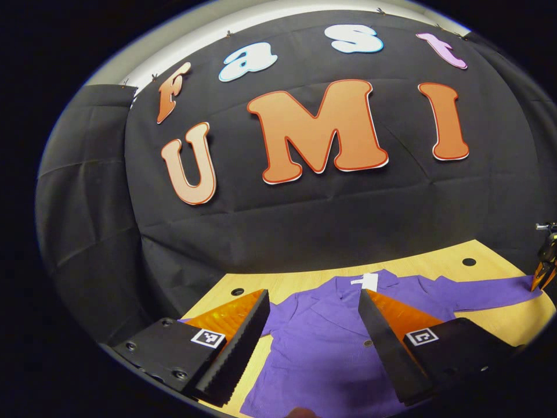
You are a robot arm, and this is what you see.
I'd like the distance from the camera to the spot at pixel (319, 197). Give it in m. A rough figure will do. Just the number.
0.56
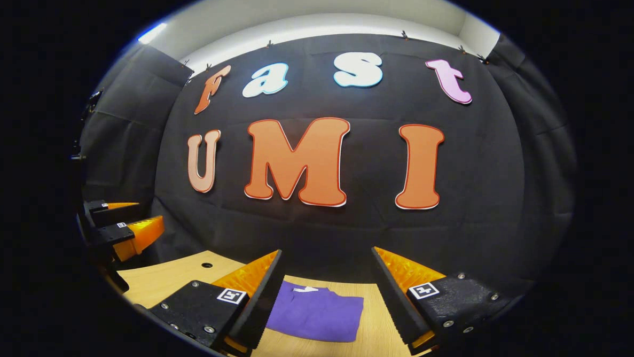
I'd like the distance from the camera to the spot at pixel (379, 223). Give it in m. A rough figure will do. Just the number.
0.49
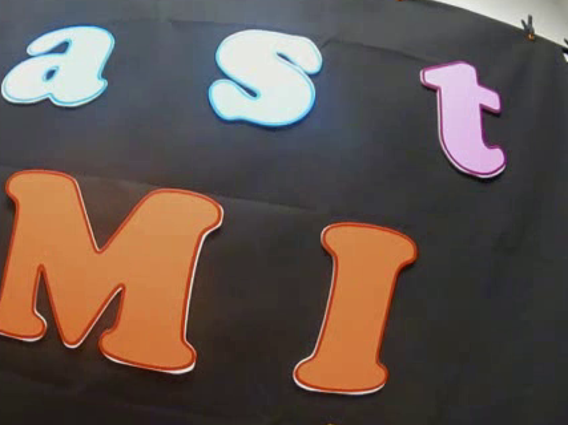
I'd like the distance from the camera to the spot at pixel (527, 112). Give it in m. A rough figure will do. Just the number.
0.81
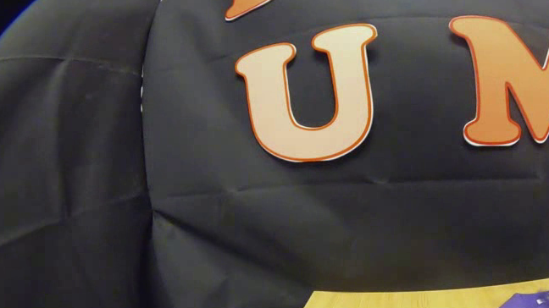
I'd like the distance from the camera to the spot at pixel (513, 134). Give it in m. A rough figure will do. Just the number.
0.38
